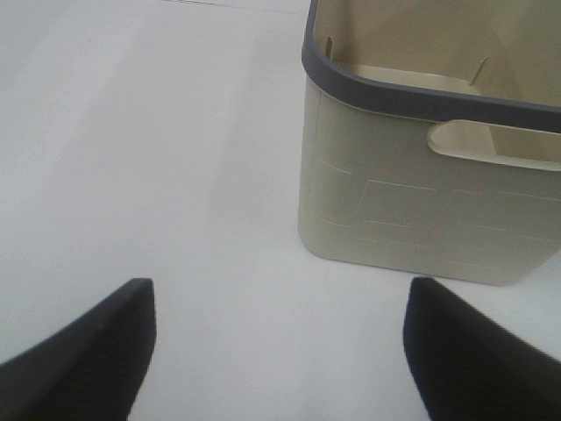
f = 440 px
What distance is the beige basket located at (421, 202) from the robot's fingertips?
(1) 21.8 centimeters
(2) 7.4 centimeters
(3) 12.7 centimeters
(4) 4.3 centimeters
(1)
